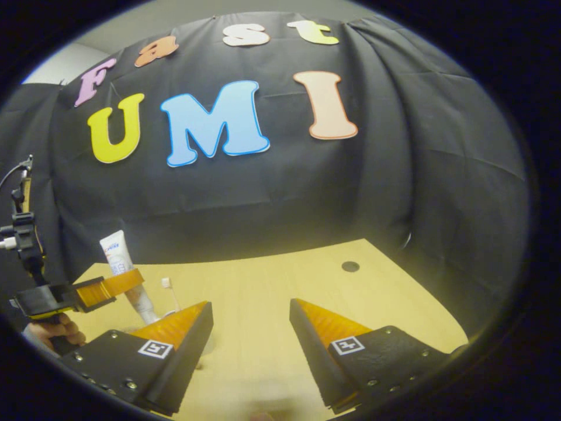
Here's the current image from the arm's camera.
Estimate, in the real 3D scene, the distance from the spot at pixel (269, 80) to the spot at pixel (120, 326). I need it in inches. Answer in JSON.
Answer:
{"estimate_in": 37.5}
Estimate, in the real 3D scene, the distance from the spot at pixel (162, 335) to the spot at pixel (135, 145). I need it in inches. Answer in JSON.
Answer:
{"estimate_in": 29.5}
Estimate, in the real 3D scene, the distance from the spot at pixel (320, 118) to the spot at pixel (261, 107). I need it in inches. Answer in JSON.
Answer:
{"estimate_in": 7.9}
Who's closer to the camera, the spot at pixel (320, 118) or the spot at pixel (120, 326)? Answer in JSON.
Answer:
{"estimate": "spot at pixel (120, 326)"}
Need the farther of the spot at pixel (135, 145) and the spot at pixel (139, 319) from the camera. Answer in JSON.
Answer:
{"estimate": "spot at pixel (135, 145)"}
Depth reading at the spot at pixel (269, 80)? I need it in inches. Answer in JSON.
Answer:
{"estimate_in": 20.4}
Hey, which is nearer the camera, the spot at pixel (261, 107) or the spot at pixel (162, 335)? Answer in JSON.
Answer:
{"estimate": "spot at pixel (162, 335)"}
